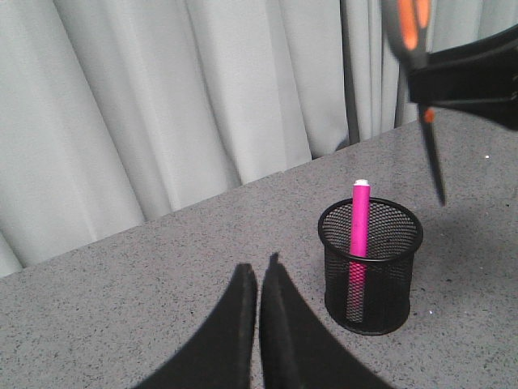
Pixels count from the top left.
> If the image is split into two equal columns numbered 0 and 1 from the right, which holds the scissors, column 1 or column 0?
column 0
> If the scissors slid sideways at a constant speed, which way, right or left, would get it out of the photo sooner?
right
